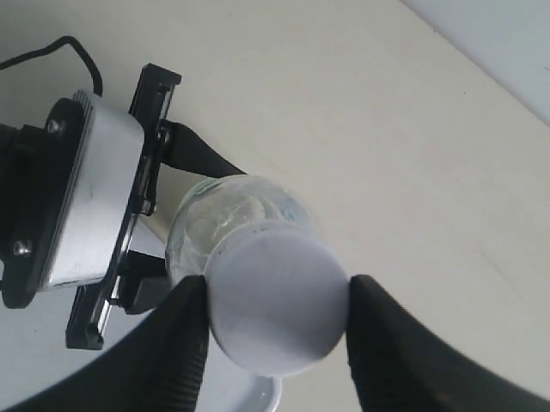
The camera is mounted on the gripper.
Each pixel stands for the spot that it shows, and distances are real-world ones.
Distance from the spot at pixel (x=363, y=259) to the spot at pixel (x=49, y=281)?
257 millimetres.
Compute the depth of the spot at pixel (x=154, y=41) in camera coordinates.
362 millimetres.
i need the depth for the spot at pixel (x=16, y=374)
305 millimetres.
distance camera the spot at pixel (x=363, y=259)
357 millimetres.
